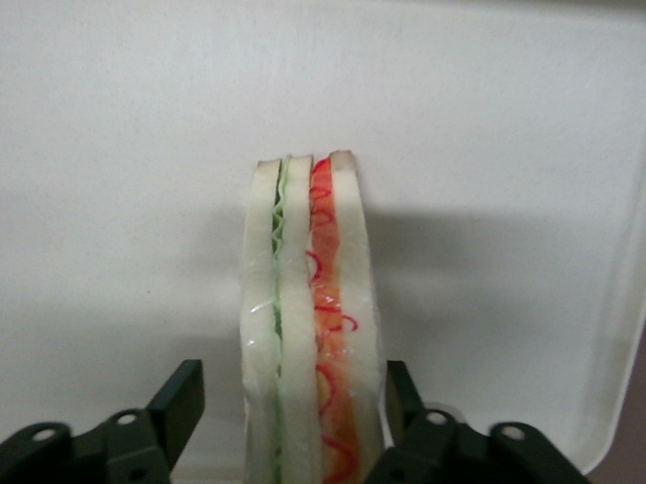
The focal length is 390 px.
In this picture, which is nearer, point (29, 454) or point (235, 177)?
point (29, 454)

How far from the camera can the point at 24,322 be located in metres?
0.203

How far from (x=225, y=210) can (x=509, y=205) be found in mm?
145

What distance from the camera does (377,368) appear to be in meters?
0.133

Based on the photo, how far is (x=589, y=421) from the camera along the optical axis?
0.237 meters

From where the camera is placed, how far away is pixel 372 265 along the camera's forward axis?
8.11 inches

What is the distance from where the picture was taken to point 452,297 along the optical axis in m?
0.213

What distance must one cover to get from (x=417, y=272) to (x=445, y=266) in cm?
1.5

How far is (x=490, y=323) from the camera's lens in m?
0.218

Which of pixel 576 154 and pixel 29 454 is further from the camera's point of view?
pixel 576 154

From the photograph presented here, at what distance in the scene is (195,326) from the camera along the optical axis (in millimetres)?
209

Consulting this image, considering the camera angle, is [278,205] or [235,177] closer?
[278,205]

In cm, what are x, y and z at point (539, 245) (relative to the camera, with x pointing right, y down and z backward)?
(11.4, -0.1, -20.8)

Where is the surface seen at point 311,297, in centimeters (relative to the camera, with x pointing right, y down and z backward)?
(-0.5, 1.8, -14.1)

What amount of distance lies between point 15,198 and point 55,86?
5.7 centimetres

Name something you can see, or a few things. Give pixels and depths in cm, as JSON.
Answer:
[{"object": "sandwich", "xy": [308, 322], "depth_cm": 13.7}, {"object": "tray", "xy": [121, 151], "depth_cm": 18.6}]

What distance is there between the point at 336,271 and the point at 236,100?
0.098 m

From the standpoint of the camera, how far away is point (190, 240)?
0.650ft
